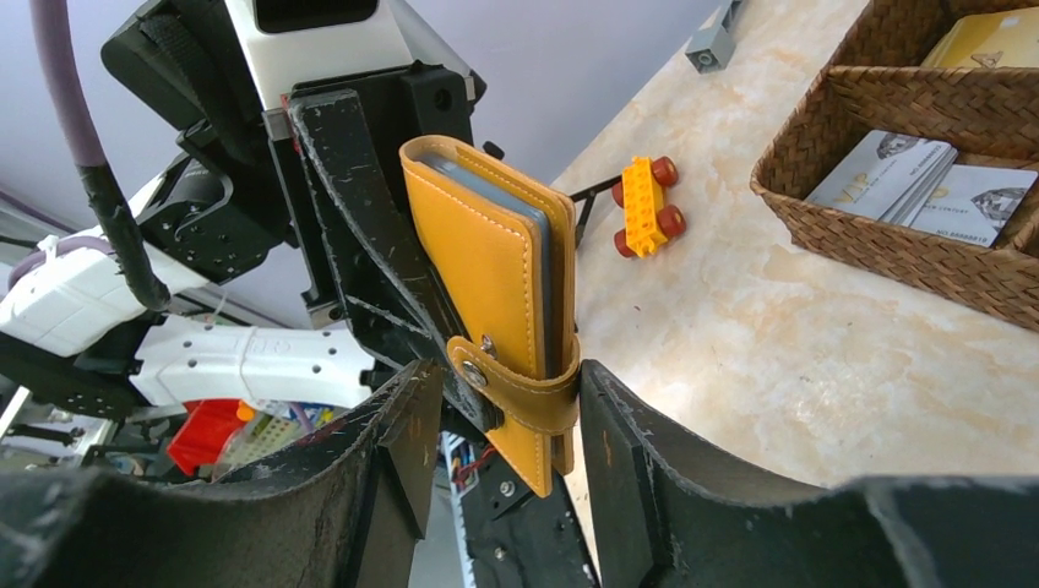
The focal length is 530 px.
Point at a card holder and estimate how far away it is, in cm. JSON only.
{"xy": [485, 241], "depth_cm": 13.7}
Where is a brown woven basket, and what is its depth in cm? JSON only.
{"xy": [964, 107], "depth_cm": 29.7}
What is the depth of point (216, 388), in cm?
44.4
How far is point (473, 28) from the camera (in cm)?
59.5
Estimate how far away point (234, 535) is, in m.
0.05
